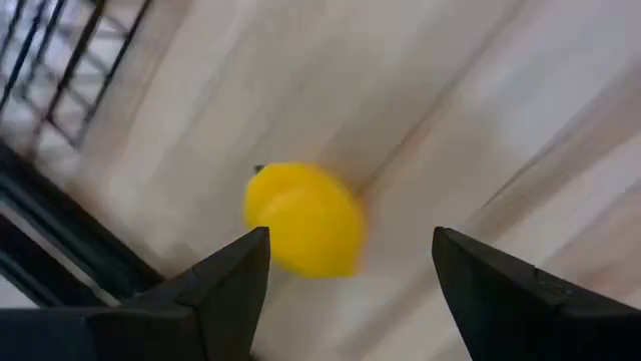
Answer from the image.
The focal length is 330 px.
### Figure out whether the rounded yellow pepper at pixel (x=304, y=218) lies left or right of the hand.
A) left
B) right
A) left

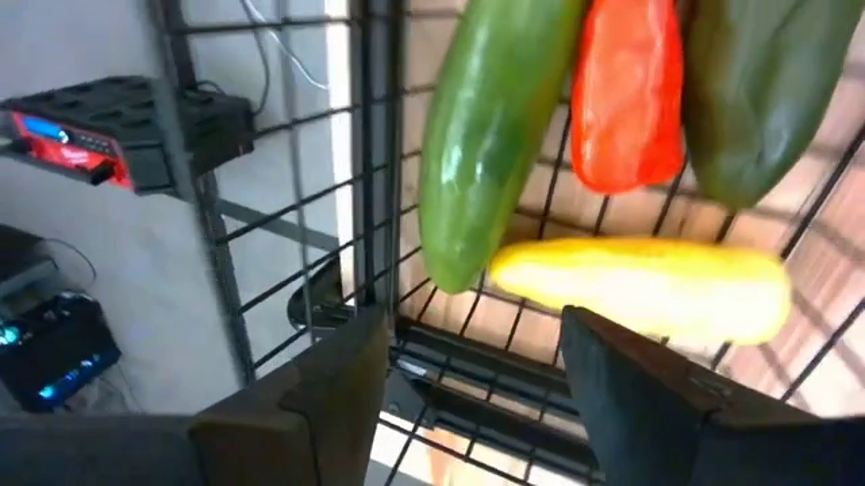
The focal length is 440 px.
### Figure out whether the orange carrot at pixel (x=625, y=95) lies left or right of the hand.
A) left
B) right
B) right

